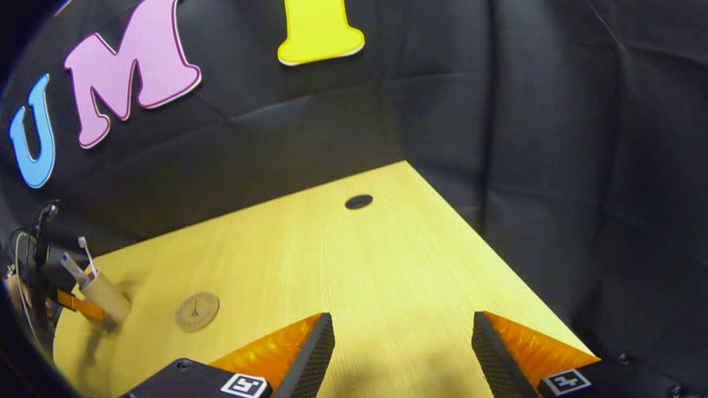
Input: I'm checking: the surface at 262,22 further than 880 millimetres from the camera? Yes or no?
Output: no
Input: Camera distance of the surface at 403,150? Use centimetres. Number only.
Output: 60.6
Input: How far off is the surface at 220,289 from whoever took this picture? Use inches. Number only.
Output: 14.5
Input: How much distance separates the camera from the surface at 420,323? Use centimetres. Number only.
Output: 24.8
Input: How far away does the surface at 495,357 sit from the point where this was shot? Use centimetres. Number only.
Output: 9.0
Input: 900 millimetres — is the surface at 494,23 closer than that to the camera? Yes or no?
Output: yes
